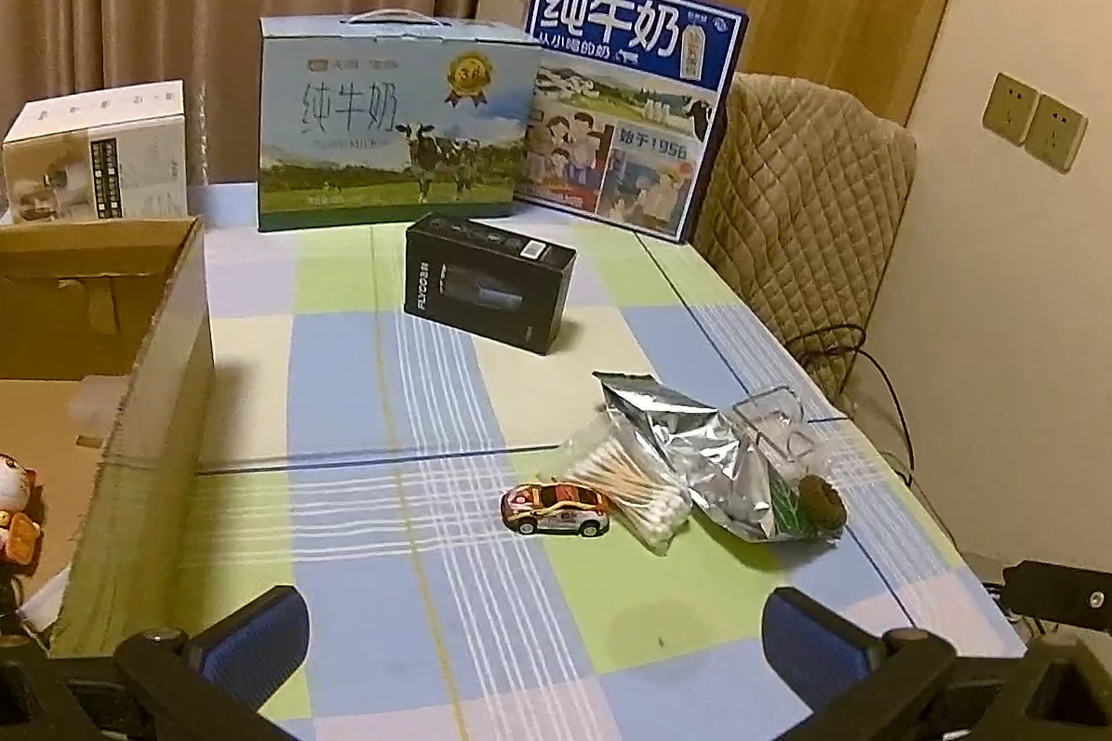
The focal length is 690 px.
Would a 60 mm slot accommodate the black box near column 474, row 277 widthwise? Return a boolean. false
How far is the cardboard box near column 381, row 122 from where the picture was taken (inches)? about 23.7 in
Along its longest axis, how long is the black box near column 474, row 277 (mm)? about 128 mm
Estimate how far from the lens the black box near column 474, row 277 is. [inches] about 20.7 in
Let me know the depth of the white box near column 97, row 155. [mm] about 491 mm
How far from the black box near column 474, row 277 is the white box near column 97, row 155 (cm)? about 36.6 cm
